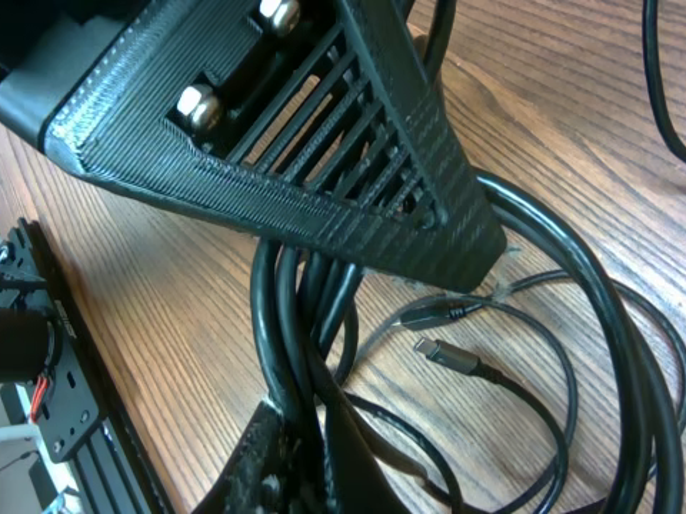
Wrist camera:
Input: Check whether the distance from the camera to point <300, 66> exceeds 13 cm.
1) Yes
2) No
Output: 2
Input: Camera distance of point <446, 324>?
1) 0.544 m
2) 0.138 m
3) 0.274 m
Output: 3
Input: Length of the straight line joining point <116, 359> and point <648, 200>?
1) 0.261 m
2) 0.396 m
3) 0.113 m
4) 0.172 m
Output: 2
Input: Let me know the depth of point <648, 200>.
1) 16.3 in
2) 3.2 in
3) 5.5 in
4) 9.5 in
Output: 4
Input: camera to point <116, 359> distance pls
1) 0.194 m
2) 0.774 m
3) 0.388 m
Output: 3
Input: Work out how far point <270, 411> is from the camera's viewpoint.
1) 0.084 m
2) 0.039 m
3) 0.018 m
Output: 1
